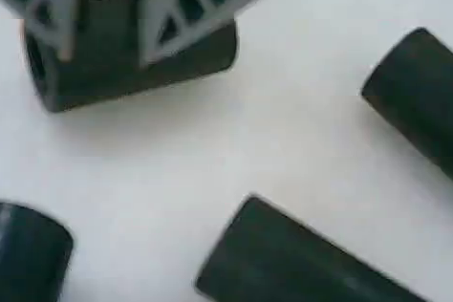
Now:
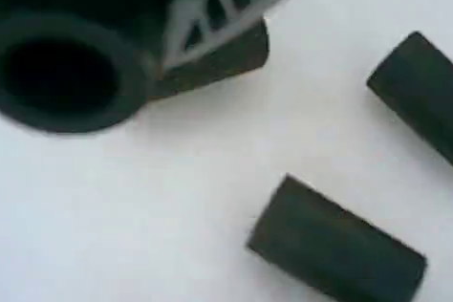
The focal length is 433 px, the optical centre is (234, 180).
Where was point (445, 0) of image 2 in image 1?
out of view
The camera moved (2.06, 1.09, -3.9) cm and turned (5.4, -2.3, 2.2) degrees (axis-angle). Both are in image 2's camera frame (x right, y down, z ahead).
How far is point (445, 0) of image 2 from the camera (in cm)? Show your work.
Match in image 1: out of view, so can't triangulate
Estimated depth ≈ 19.4 cm
